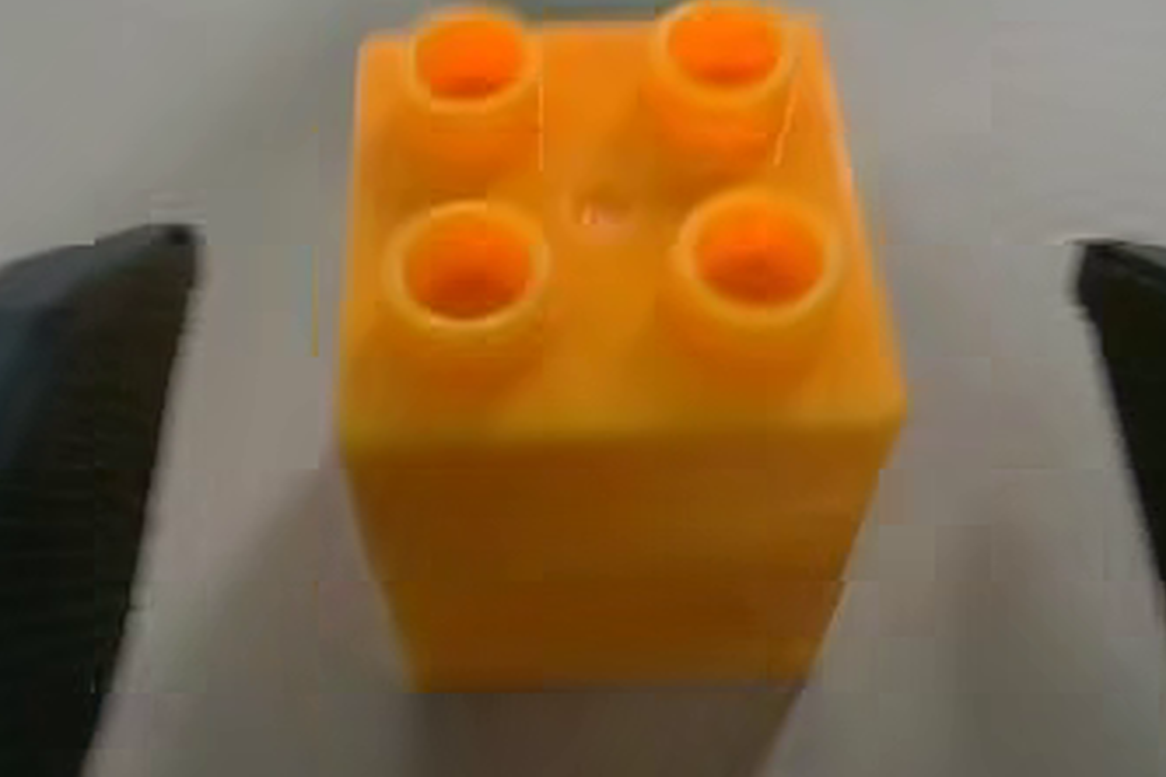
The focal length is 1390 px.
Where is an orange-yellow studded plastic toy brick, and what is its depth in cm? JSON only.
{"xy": [625, 400], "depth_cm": 8.1}
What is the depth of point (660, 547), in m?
0.09
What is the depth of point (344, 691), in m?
0.10
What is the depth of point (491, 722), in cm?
10.3
